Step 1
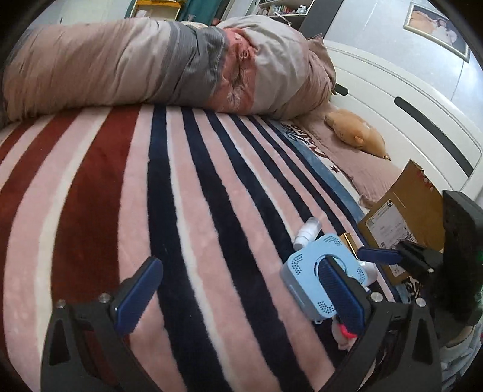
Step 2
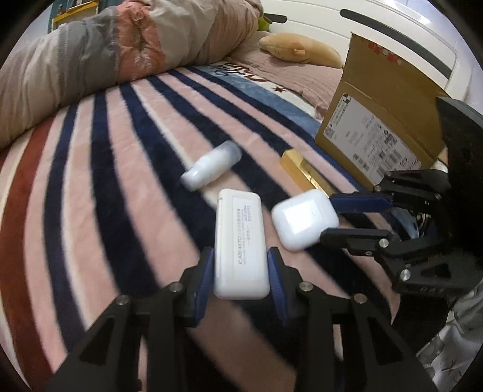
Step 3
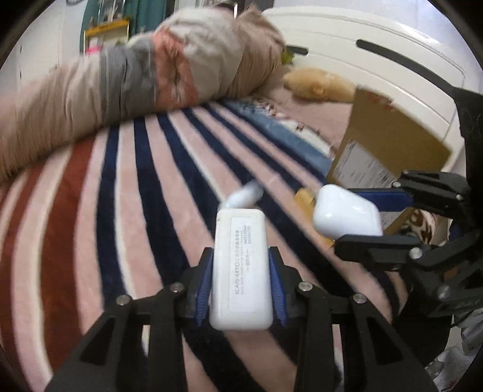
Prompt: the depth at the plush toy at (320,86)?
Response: Approximately 41.1cm

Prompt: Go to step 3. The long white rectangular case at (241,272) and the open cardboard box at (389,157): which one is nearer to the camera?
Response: The long white rectangular case

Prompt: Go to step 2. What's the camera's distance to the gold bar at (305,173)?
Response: Approximately 18.0cm

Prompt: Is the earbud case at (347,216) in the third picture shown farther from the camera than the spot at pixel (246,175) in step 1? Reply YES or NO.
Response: NO

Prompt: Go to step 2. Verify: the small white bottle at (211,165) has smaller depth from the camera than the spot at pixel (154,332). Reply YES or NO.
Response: NO

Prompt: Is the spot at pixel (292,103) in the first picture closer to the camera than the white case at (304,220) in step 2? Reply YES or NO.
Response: NO

